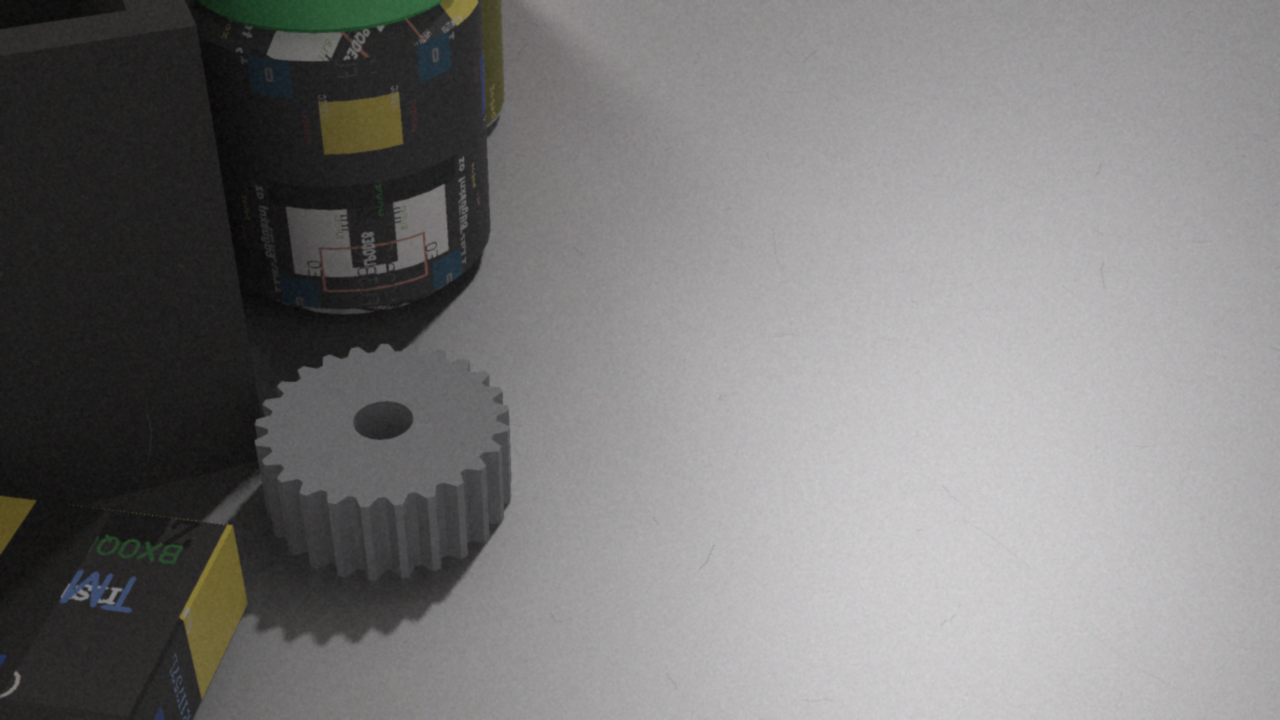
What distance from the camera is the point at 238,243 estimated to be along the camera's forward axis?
43.4cm

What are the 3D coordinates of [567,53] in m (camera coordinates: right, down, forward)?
(-0.027, -0.114, 0.575)

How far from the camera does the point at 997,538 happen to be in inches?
14.86

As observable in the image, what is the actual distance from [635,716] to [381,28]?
0.184m

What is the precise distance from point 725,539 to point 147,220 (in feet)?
0.503

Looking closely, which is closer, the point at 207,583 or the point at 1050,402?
the point at 207,583

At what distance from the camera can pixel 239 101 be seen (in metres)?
0.400

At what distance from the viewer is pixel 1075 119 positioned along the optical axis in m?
0.545

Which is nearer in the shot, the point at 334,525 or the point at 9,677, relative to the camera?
the point at 9,677

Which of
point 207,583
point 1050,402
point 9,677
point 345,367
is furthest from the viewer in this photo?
point 1050,402

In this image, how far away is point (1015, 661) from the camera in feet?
1.137

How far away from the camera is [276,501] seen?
0.364m

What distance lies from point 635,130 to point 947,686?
0.253 m

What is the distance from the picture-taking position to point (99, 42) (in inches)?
12.36

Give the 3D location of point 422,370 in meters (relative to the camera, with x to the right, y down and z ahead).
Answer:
(-0.054, 0.003, 0.386)

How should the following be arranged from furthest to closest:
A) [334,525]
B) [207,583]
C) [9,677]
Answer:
[334,525]
[207,583]
[9,677]

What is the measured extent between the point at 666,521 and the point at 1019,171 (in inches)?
8.22

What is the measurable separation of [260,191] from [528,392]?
3.55 inches

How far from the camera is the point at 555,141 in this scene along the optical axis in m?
0.524

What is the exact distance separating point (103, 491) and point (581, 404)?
123 millimetres

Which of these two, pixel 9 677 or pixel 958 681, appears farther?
pixel 958 681

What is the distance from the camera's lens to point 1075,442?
40.7 centimetres

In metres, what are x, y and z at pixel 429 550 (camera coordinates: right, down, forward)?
(-0.049, 0.044, 0.360)
